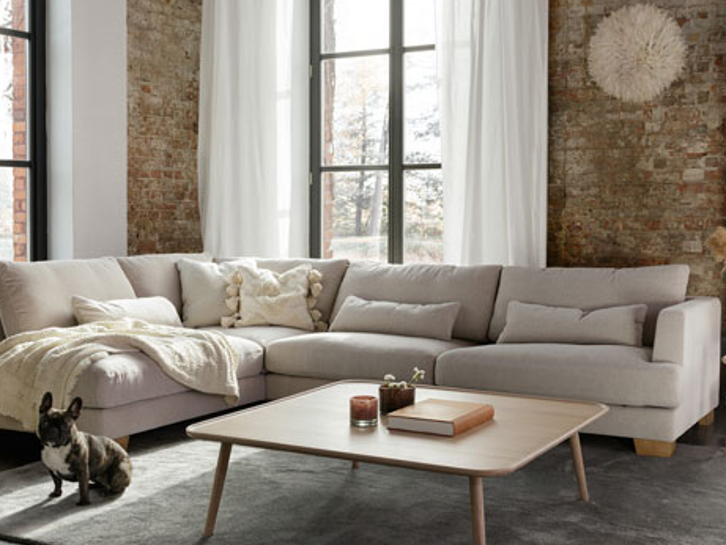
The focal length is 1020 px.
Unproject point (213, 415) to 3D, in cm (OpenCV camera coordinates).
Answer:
(-81, 77, 552)

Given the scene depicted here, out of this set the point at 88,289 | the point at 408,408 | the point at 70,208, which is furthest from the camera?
the point at 70,208

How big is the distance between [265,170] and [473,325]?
226 centimetres

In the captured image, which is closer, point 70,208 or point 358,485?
point 358,485

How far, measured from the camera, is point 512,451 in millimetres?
3278

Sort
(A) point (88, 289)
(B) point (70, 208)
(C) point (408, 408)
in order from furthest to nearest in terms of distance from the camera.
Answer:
(B) point (70, 208) > (A) point (88, 289) > (C) point (408, 408)

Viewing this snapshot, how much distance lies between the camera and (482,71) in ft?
21.1

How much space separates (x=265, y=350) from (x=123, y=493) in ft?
5.53

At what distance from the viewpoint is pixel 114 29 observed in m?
6.85

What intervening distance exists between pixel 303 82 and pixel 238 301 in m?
1.97

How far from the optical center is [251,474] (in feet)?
14.2

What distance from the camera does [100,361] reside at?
455cm

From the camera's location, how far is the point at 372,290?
240 inches

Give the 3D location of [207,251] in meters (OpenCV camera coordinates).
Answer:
(-1.15, -0.16, 7.49)

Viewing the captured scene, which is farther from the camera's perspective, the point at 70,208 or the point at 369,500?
the point at 70,208

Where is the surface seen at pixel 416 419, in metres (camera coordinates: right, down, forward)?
(0.19, 0.52, 3.57)

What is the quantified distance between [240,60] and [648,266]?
3.36 m

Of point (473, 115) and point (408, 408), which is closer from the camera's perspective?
point (408, 408)

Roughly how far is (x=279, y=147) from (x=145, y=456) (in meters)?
3.23

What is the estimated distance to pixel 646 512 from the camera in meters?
3.82

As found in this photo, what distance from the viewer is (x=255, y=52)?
24.0 ft

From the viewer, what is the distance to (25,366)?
4.66 m

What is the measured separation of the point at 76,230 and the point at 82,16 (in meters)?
1.40
